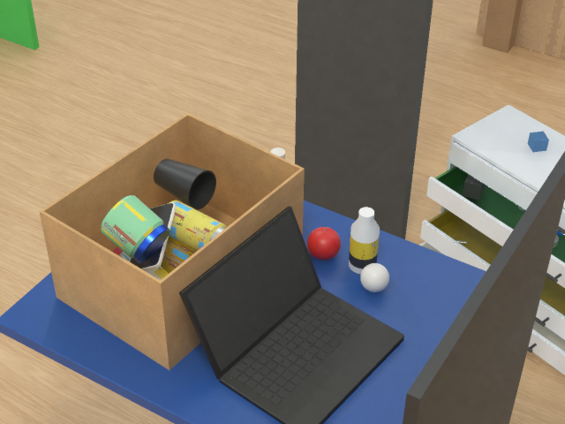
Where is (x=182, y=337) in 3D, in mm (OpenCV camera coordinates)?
(-181, 227, 1782)

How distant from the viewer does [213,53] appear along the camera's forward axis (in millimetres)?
4200

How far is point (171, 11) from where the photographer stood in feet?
14.67

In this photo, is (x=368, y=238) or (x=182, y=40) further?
(x=182, y=40)

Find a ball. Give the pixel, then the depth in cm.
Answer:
[374,277], 191.2 cm

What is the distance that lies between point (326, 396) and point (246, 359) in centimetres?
16.5

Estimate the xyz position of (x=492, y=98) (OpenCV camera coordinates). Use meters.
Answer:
(0.839, -0.454, 3.953)

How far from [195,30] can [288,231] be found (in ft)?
8.67

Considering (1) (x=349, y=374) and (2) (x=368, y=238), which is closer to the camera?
(1) (x=349, y=374)

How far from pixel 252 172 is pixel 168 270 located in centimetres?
26.8

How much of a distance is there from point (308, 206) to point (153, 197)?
0.34 metres

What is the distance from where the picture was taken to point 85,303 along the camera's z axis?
1867 mm

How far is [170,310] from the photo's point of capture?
171.2cm

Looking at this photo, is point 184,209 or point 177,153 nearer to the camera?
point 184,209

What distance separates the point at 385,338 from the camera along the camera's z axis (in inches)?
72.41

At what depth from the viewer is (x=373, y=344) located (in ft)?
6.00

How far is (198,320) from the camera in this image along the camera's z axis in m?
1.72

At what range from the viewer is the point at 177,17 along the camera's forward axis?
4.43 meters

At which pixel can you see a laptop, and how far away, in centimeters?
(283, 328), 185.8 centimeters
